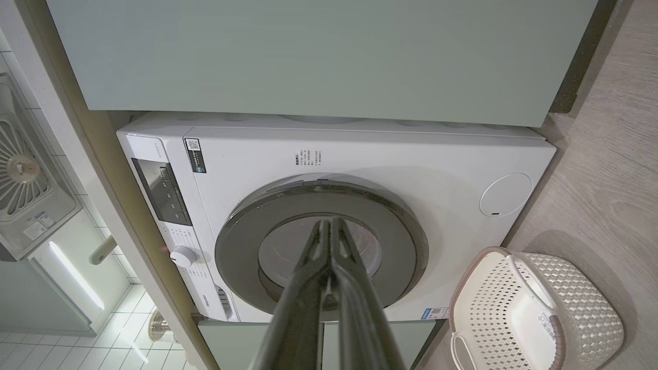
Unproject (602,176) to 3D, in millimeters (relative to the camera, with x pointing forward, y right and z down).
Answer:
(414, 482, -20)

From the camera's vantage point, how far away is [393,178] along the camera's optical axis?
1.588 ft

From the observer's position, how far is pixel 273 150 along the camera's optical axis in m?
0.440

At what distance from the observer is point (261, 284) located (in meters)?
0.641

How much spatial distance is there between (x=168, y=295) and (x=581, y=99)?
1038mm

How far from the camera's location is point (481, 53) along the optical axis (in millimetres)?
378

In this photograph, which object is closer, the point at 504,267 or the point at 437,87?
the point at 437,87

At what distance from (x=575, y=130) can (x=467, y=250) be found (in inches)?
13.26

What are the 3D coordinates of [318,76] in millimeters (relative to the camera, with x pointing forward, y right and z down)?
(385, -13, -172)

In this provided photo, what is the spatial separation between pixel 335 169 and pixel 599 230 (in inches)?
18.75

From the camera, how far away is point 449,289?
70.7 cm

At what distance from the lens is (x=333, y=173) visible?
472 millimetres

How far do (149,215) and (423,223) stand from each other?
2.046 ft

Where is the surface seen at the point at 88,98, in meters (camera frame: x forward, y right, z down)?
(0.399, -0.398, -0.149)

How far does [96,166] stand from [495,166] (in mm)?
759

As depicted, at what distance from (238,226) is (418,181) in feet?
1.209

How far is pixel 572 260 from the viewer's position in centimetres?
45.8

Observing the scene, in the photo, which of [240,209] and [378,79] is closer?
[378,79]

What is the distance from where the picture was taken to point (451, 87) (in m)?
0.404

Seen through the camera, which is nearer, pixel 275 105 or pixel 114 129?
pixel 275 105

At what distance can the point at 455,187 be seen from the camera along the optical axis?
0.507 meters
